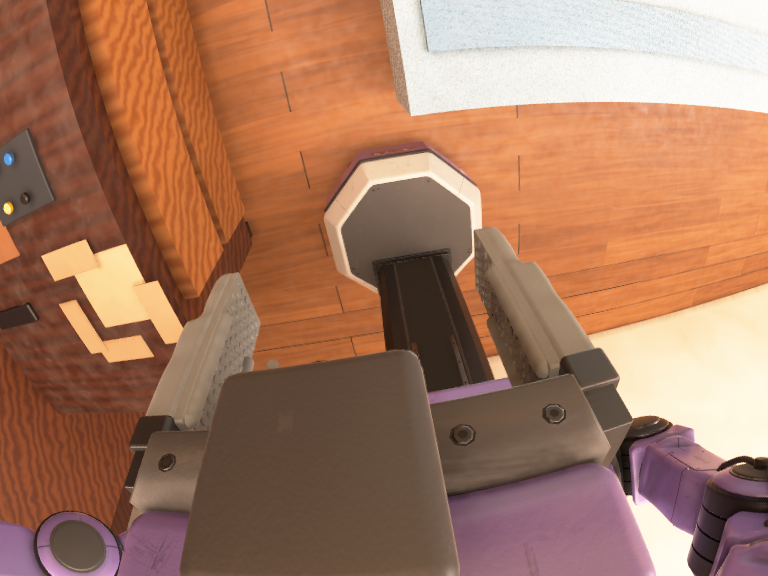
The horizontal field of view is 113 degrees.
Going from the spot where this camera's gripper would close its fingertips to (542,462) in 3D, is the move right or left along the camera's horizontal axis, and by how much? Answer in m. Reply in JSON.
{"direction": "right", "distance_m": 0.037}

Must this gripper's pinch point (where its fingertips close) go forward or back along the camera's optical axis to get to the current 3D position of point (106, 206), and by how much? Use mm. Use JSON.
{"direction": "forward", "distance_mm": 361}

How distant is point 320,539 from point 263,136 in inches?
52.57

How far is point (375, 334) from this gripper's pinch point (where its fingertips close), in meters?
1.57

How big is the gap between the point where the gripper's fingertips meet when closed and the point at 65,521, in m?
0.37

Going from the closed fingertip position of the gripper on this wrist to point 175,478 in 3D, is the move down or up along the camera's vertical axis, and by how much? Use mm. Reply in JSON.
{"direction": "down", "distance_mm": 42}

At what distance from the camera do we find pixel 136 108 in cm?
61.4

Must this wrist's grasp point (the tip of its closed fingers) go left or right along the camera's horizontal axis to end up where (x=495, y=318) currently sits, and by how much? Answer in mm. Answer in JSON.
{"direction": "right", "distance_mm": 50}

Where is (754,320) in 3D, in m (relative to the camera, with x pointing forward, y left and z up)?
(1.589, -2.237, -0.196)

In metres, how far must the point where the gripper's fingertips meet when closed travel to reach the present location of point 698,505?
0.35

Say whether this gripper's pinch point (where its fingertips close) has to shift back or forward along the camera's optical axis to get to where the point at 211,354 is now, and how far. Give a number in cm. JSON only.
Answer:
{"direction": "back", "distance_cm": 4.6}

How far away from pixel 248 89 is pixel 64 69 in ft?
2.54

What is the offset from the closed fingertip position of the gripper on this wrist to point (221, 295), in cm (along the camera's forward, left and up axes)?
(-2.0, 5.1, -0.7)

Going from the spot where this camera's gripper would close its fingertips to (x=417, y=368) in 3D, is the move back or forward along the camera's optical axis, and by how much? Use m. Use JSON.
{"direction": "back", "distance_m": 0.104}

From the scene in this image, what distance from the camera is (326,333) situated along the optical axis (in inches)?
66.64

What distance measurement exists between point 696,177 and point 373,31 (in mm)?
1544

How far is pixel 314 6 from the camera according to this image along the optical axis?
3.163 ft

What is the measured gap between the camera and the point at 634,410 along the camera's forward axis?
1415 millimetres

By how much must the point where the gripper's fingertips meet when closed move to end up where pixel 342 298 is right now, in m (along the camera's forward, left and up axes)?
(1.434, 0.160, -0.047)

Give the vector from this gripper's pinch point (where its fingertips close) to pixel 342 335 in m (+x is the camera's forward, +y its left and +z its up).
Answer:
(1.548, 0.173, -0.214)
